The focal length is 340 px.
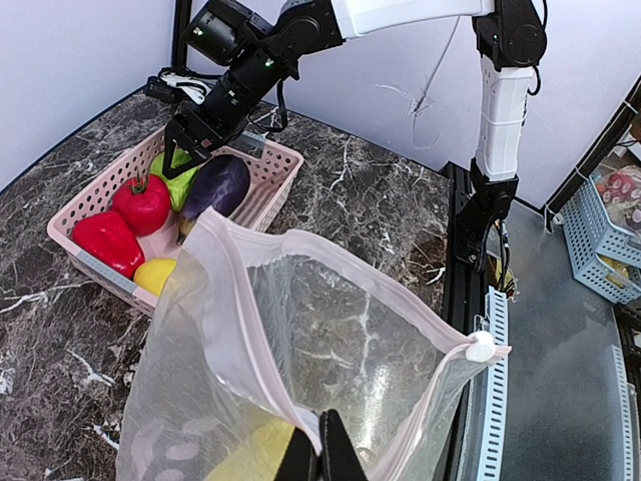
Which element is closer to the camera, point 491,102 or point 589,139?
point 491,102

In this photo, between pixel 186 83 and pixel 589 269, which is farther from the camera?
pixel 589 269

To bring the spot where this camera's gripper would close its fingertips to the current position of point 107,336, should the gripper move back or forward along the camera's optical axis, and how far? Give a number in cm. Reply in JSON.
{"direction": "forward", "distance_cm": 23.8}

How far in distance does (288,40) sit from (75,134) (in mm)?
467

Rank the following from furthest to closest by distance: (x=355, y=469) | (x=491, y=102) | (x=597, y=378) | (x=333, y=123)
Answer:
(x=333, y=123), (x=597, y=378), (x=491, y=102), (x=355, y=469)

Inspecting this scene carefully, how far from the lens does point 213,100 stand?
0.374m

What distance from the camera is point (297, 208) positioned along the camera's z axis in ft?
1.733

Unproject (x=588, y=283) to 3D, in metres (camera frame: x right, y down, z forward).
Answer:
(0.616, 0.092, 0.590)

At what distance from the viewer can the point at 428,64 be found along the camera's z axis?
0.619m

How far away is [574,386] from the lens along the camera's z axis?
43.1 centimetres

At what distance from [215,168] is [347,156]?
0.974 feet

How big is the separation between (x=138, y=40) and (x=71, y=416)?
71.6cm

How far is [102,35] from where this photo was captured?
1.614 feet

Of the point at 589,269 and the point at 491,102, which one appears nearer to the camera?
the point at 491,102

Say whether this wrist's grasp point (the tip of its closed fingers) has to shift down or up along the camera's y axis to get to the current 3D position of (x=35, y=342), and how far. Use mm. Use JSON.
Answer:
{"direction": "down", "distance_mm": 61}

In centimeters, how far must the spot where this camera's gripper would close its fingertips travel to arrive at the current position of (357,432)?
15.8

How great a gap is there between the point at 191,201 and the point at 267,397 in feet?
1.258

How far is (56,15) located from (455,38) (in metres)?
0.731

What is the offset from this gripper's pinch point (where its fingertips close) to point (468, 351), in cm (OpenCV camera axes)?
(5.7, -1.2, 2.4)

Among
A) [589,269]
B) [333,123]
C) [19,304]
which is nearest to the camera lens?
[19,304]

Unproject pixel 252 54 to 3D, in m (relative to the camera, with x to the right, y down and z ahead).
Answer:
(-0.065, -0.205, 0.335)

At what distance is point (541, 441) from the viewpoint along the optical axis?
358mm

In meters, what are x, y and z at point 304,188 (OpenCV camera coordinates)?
(-0.012, -0.087, 0.562)

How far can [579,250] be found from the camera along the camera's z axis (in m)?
0.610

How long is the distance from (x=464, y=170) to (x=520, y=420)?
1.841 feet

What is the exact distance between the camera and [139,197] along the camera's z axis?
382 mm

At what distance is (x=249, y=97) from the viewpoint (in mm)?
370
